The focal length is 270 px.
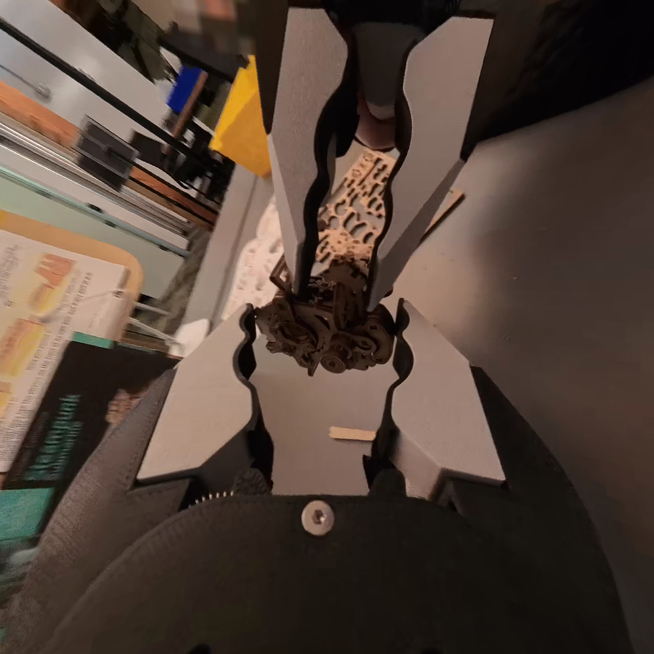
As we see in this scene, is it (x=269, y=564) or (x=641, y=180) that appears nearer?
(x=269, y=564)

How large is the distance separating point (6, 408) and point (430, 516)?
49.3cm

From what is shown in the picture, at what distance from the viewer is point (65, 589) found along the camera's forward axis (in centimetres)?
4.5

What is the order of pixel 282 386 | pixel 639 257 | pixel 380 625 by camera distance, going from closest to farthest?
pixel 380 625
pixel 639 257
pixel 282 386

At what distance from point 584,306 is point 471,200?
10.9cm

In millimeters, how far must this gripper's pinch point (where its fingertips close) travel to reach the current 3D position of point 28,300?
441

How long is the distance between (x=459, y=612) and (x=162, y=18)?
308.34 inches

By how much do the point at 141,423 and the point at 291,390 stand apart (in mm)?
209

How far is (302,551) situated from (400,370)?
7.1 cm

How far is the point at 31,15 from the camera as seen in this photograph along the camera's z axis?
3564mm

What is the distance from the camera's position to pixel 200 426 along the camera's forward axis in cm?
7.1

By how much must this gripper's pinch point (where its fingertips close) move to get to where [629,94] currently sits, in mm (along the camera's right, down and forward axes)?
(172, -117, 2)

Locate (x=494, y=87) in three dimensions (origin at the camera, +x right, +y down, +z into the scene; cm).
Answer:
(5.5, -7.9, 9.1)

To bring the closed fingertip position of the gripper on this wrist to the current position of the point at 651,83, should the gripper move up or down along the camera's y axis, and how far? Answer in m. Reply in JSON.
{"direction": "up", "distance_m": 0.118}

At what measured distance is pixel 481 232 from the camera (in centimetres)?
19.1

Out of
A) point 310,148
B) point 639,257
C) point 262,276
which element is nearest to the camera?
point 310,148

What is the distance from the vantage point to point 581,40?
165 mm

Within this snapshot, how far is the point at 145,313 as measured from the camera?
485.4 cm

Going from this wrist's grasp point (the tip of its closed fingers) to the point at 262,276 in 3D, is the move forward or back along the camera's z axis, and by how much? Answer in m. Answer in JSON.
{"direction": "forward", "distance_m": 0.239}

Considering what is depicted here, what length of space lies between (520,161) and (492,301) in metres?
0.103

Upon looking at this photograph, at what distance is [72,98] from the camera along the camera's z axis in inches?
148.63

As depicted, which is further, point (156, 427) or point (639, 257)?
point (639, 257)

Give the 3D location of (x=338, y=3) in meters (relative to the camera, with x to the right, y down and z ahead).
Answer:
(0.004, -0.114, 0.096)

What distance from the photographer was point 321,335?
0.131 m

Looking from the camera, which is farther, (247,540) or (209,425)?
(209,425)

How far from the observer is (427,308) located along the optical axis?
201 millimetres

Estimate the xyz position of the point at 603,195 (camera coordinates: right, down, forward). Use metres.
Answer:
(0.150, -0.071, 0.149)
